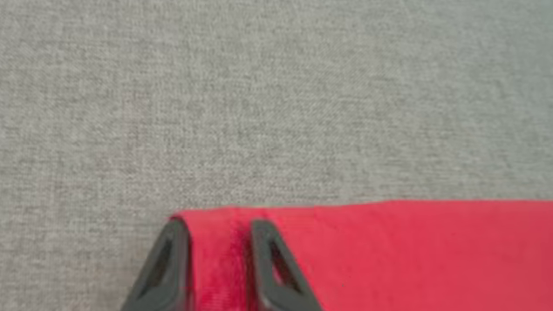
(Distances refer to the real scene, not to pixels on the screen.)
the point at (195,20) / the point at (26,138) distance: 7.0 cm
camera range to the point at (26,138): 10.9 cm
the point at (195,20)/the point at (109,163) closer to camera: The point at (109,163)
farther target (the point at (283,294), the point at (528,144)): The point at (528,144)
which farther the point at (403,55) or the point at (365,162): The point at (403,55)
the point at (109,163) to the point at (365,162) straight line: 7.8 cm
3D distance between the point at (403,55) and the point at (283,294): 12.3 cm
